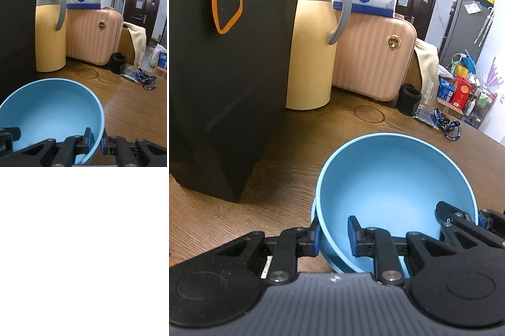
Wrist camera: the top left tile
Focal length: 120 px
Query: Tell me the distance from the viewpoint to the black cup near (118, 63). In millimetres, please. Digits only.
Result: 463
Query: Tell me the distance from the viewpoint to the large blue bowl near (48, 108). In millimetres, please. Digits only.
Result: 192
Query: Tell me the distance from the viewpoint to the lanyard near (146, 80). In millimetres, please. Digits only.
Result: 462
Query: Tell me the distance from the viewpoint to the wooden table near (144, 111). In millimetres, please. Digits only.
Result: 355
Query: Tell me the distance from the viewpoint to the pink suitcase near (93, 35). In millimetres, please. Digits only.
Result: 430
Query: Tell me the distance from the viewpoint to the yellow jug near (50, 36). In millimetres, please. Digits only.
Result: 359
